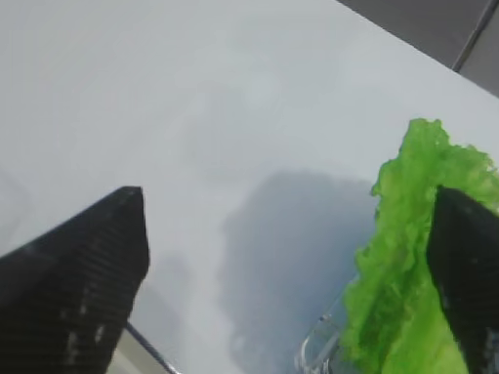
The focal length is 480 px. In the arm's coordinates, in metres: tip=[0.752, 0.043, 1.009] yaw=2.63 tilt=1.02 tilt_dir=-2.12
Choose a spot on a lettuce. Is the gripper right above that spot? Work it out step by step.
Lettuce: at (406, 276)
Spot straight below the gripper: (268, 358)
Gap right in the image ≈ 0.053 m
Gap up in the image ≈ 0.014 m
Image right, in the arm's axes = (cos(yaw), sin(yaw)) = (cos(2.63), sin(2.63)) = (-0.872, 0.490)
Image up, in the arm's axes = (-sin(yaw), cos(yaw)) = (-0.490, -0.872)
Move = gap right · image right + gap up · image up = 0.053 · (-0.872, 0.490) + 0.014 · (-0.490, -0.872) = (-0.053, 0.014) m
Goal = tip + move = (0.752, 0.043) + (-0.053, 0.014) = (0.699, 0.057) m
Distance to move = √((-0.053)² + 0.014²) = 0.055 m
Lined up (within 0.02 m)? 0.055 ≥ 0.02, so no
